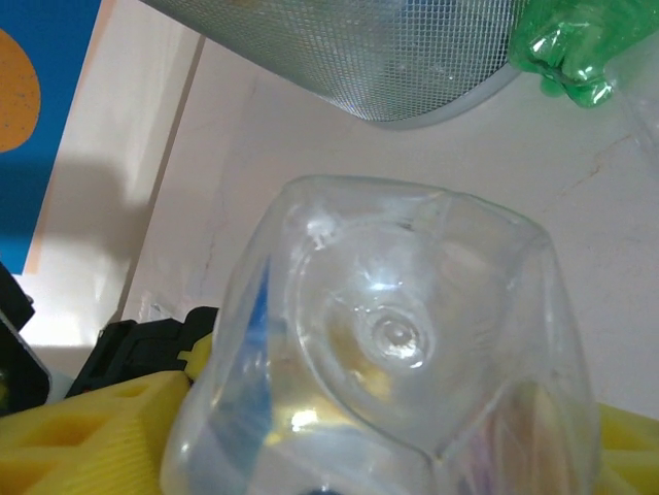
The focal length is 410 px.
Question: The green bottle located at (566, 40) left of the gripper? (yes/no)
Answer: No.

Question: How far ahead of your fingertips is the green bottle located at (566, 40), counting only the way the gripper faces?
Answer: That'd be 13.8 centimeters.

